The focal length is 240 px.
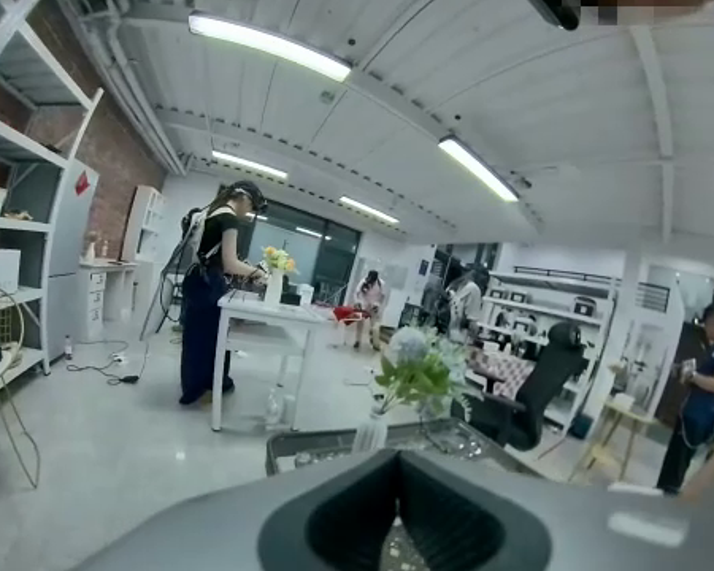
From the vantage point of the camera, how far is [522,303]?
2851 millimetres

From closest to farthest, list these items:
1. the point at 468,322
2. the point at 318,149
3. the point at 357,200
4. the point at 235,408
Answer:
the point at 235,408, the point at 468,322, the point at 318,149, the point at 357,200

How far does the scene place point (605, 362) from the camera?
1.934m

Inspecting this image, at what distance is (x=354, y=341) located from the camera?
13.926ft

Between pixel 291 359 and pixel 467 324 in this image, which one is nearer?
pixel 467 324

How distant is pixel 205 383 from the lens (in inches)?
56.65

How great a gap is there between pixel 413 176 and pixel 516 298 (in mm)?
2382

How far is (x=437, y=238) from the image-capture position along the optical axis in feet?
16.245

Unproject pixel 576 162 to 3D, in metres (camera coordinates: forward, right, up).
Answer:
(1.777, 2.144, 1.391)

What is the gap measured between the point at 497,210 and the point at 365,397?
343.5 centimetres

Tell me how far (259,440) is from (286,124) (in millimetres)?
3477

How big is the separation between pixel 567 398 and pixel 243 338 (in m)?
3.980

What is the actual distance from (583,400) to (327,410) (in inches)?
123.43

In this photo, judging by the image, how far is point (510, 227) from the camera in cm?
381.7

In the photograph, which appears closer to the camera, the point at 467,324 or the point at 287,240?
the point at 467,324

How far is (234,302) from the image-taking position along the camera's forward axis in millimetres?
1320

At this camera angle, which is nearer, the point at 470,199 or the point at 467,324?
the point at 467,324

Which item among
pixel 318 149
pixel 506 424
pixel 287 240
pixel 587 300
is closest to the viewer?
pixel 506 424

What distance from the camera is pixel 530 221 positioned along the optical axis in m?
3.076

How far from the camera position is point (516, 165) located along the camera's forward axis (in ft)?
7.649

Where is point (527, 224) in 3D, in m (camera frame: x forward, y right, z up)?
(3.320, 2.697, 1.103)

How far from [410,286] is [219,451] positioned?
475.4 cm

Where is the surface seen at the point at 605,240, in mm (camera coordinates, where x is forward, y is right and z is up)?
(2456, 3554, 867)
